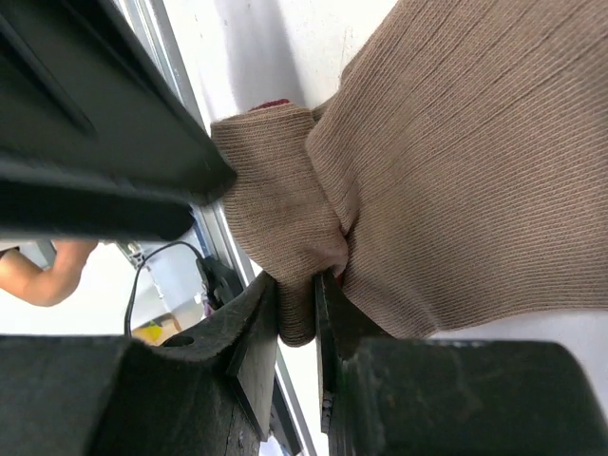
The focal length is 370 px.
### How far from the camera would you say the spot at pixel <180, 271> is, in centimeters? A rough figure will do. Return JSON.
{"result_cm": 48}

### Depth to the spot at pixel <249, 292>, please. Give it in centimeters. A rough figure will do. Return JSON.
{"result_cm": 11}

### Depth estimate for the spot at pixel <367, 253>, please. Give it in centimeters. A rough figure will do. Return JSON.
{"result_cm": 13}

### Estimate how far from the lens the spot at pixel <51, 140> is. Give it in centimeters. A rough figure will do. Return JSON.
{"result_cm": 8}

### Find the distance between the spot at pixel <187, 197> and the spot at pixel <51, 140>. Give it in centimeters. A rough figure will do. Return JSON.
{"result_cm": 3}

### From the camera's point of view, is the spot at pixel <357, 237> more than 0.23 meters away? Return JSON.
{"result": false}

